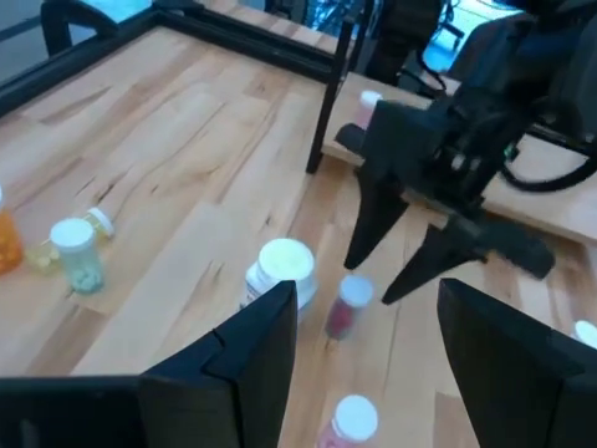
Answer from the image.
1. Suppose the pink vial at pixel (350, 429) and the small white-capped bottle at pixel (74, 230) swapped positions. From the camera's view, which side of the small white-capped bottle at pixel (74, 230) would the pink vial sit on, left or right?
left
2. If a person has spotted the small white-capped bottle at pixel (74, 230), is looking leftward in the picture the right advice for finding the pink vial?
no
3. Trimming the picture strip by strip from its bottom, does the pink vial survive longer than the small white-capped bottle at pixel (74, 230)?
no
